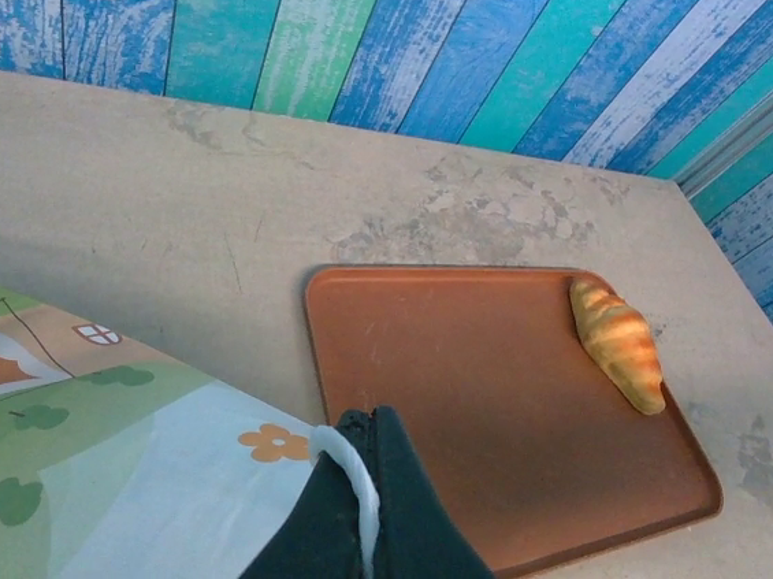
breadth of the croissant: 6.5 cm
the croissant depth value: 52.9 cm
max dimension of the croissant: 13.3 cm
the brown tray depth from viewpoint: 45.2 cm
